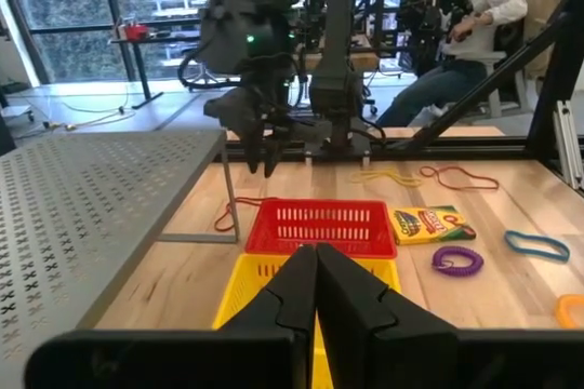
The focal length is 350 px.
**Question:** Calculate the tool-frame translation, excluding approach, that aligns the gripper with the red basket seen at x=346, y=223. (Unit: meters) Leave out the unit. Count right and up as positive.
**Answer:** (+0.066, -0.127)

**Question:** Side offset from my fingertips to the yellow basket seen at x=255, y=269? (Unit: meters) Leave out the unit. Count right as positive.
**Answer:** -0.042

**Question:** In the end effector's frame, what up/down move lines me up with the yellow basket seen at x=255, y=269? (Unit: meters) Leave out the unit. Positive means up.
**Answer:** -0.137

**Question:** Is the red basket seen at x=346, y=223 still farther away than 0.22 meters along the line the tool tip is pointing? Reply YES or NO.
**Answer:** YES

